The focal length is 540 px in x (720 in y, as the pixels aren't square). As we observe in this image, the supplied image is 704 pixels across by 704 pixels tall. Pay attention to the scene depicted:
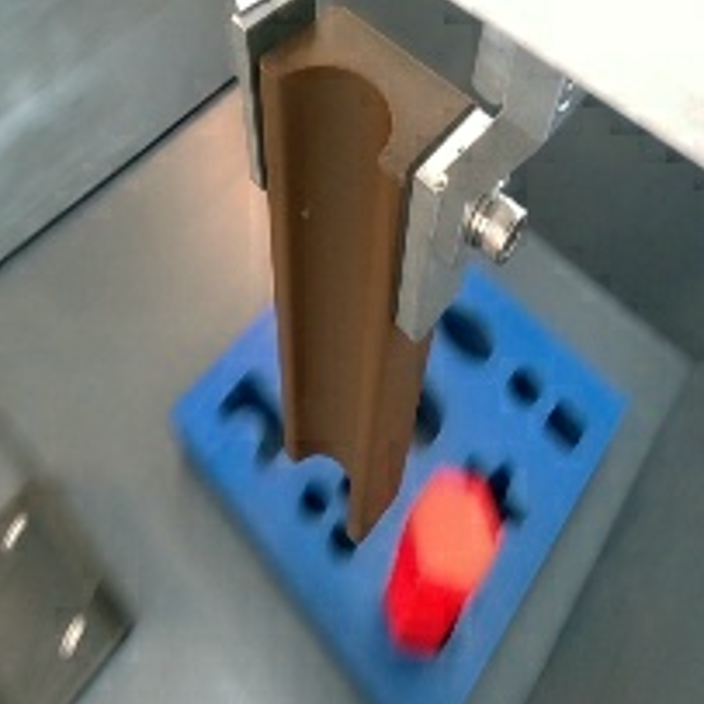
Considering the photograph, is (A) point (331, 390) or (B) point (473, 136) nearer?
(B) point (473, 136)

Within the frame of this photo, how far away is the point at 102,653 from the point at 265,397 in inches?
6.51

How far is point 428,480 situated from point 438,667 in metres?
0.09

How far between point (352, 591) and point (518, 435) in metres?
0.14

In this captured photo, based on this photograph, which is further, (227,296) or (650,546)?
(227,296)

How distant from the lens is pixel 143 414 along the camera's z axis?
426 millimetres

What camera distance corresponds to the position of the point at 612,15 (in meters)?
0.07

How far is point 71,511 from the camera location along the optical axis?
0.39m

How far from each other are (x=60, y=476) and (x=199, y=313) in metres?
0.15

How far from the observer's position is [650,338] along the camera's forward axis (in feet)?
1.56

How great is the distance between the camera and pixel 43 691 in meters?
0.34

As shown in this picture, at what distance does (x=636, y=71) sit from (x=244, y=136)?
1.750 feet

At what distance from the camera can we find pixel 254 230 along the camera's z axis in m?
0.51

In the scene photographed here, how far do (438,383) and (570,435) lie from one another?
0.10 m

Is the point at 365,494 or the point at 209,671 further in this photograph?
the point at 209,671

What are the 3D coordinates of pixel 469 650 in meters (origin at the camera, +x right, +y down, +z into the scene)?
(0.068, 0.129, 0.319)

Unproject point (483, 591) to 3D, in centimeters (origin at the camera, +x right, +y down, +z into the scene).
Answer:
(7.9, 10.8, 33.3)

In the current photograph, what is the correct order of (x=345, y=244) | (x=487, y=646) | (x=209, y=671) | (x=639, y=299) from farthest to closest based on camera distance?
(x=639, y=299) > (x=209, y=671) > (x=487, y=646) > (x=345, y=244)

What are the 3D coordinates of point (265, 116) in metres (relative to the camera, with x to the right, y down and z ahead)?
(-0.022, -0.044, 0.132)

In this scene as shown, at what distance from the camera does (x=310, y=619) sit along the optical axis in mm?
336

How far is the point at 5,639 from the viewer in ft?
1.14

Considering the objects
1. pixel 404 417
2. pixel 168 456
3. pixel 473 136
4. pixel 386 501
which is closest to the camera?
pixel 473 136

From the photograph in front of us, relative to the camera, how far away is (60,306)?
464mm
